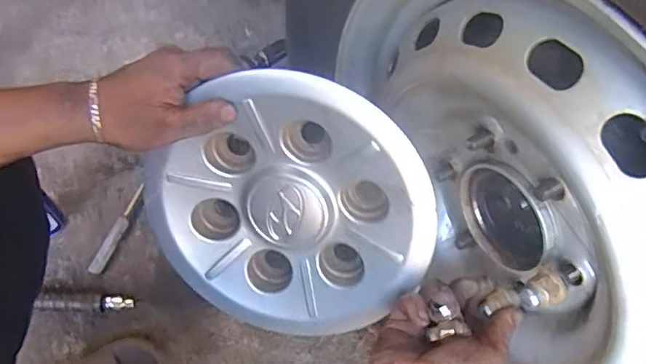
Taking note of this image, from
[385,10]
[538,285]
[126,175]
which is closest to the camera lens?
[538,285]

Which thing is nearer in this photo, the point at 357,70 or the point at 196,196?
the point at 196,196

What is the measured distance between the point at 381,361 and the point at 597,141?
0.220m

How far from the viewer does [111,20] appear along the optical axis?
1.195m

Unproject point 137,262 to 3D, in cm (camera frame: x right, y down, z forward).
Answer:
(-28.9, 12.5, 85.0)

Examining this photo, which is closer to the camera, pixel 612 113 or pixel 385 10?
pixel 612 113

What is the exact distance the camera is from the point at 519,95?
0.340m

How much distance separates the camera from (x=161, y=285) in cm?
83.1

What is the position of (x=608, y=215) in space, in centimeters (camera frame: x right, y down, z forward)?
(16.3, 1.9, 31.3)

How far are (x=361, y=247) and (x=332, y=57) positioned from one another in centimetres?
19.1

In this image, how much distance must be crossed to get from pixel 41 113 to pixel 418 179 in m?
0.287

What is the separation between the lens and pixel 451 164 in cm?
49.5

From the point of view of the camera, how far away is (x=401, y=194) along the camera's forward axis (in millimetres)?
440

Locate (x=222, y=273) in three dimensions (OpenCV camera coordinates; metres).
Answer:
(-0.095, 0.087, 0.520)

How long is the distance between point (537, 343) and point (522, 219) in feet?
0.339

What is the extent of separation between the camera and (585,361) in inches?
15.17

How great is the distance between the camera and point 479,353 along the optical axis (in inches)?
15.93

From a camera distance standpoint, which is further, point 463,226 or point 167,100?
point 463,226

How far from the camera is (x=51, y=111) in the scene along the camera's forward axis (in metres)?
0.403

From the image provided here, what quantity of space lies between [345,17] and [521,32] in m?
0.186

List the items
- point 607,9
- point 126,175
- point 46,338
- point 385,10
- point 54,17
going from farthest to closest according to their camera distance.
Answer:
1. point 54,17
2. point 126,175
3. point 46,338
4. point 385,10
5. point 607,9

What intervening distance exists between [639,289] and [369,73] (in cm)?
31.8

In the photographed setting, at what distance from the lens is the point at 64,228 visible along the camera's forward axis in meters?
0.884
